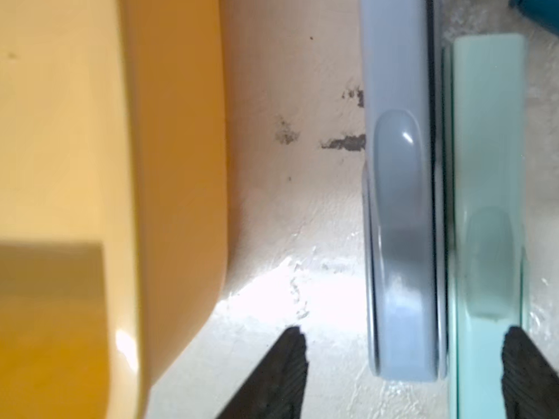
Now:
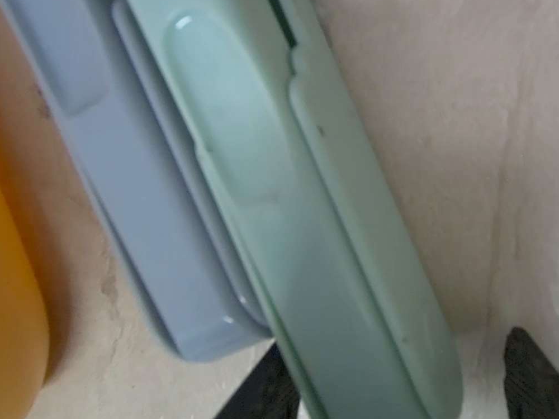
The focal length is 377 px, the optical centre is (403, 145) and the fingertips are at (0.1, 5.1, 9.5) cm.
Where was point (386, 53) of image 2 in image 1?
[545, 220]
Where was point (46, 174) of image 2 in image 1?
[260, 178]
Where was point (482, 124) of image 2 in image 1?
out of view
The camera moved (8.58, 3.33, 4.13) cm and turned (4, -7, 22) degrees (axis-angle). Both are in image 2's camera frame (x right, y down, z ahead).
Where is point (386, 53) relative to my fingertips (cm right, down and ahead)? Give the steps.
Match in image 1: (545, 220)
Lens distortion: small
Without the rotation = (545, 220) rotated by (-4, 7, -22) degrees = (626, 180)
Shift in x = 626 - 386 = 240 px
Pixels from centre = 626 - 403 = 223 px
Depth = (focal length × move right - pixels from centre × move ahead) / shift = (377 × 8.58 - 223 × 4.13) / 240 = (3234.66 - 920.99) / 240 = 2313.67 / 240 = 9.6 cm
Right of the camera ≈ -0.4 cm
Down from the camera ≈ -2.2 cm
Offset = (right, down, depth) - fingertips = (-0.4, -2.2, 9.6) - (0.1, 5.1, 9.5) = (-0.5, -7.3, 0.1) cm
Between the fingers? no
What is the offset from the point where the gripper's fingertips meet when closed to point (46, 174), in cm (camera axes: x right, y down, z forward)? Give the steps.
Match in image 1: (260, 178)
Lens distortion: small
Without the rotation = (260, 178) rotated by (-4, 7, -22) degrees = (335, 244)
Shift in x = 335 - 46 = 289 px
Pixels from centre = 335 - 403 = -68 px
Depth = (focal length × move right - pixels from centre × move ahead) / shift = (377 × 8.58 - (-68) × 4.13) / 289 = (3234.66 - (-280.84)) / 289 = 3515.5 / 289 = 12.2 cm
Right of the camera = (x - centre x) × depth / focal length = (46 - 403) × 12.2 / 377 = -11.6 cm
Down from the camera = (y - centre y) × depth / focal length = (174 - 145) × 12.2 / 377 = 0.9 cm
Offset = (right, down, depth) - fingertips = (-11.6, 0.9, 12.2) - (0.1, 5.1, 9.5) = (-11.7, -4.2, 2.7) cm
Between the fingers? no
